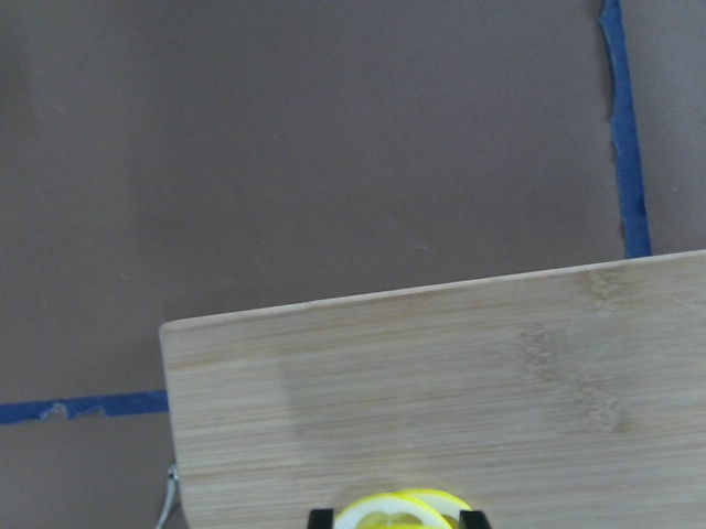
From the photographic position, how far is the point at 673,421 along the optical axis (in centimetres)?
18.1

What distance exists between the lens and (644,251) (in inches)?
8.48

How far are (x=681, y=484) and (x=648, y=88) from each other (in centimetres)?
15.7

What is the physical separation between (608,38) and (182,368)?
0.736 ft

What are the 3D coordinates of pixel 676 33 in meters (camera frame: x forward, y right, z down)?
(0.214, 0.136, -0.097)

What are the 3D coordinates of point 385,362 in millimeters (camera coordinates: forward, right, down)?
(192, 12, 37)

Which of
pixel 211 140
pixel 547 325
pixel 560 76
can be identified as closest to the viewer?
pixel 547 325

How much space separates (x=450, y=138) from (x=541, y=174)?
1.68 inches

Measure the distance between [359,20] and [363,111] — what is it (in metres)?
0.042

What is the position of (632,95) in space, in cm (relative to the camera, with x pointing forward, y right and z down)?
(21.6, 11.8, -7.1)

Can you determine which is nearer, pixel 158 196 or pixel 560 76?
pixel 560 76

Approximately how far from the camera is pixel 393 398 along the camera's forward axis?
0.629 feet

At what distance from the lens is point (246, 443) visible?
0.200 metres

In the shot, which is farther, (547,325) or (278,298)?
(278,298)

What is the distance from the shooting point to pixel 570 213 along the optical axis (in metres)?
0.222

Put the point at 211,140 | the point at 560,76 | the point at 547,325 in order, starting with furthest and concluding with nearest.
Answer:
the point at 211,140
the point at 560,76
the point at 547,325

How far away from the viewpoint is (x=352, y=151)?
0.768 feet

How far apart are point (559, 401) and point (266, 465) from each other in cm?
11.3

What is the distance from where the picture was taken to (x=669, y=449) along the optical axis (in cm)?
18.1

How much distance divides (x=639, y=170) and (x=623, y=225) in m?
0.024

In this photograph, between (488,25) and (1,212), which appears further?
(1,212)

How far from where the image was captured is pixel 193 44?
243mm

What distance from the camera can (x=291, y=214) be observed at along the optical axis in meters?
0.239
